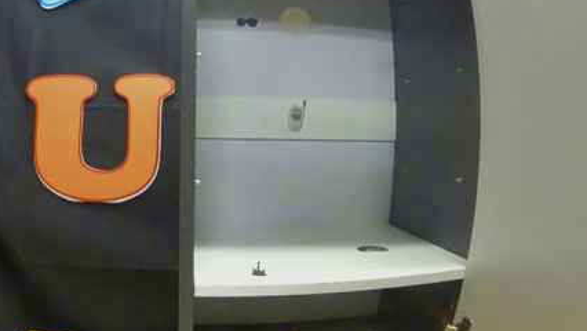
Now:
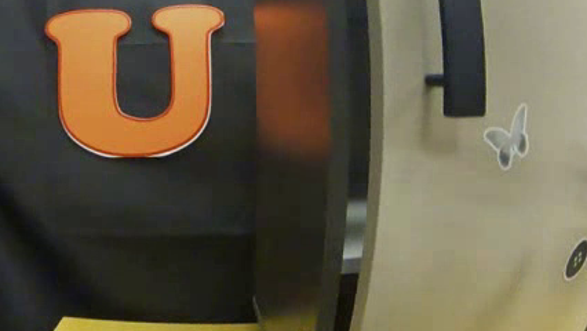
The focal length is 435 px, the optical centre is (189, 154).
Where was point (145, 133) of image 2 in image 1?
[104, 182]
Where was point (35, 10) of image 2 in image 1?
[18, 72]
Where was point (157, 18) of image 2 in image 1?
[119, 85]
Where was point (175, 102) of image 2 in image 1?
[129, 158]
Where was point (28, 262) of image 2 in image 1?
[3, 284]
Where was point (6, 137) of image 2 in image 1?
out of view
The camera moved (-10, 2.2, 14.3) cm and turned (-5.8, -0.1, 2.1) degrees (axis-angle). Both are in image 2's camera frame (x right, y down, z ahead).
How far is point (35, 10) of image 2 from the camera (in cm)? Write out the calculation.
Same point in image 1: (18, 72)
Lens distortion: too large to triangulate
Estimated depth ≈ 74.3 cm
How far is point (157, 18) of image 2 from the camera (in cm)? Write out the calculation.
Same point in image 1: (119, 85)
Lens distortion: too large to triangulate
Estimated depth ≈ 73.4 cm
